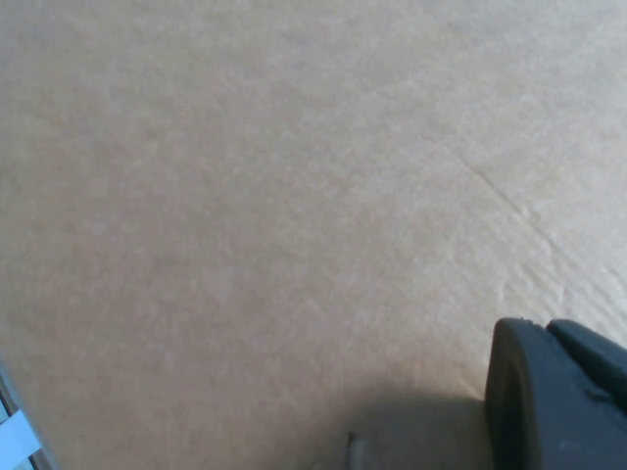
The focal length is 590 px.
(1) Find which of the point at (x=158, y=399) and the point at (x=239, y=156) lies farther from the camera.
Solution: The point at (x=239, y=156) is the farther one.
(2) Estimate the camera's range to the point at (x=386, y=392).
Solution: Its depth is about 0.138m.
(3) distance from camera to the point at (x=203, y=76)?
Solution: The depth is 0.183m.
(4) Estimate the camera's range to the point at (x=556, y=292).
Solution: Its depth is about 0.156m.
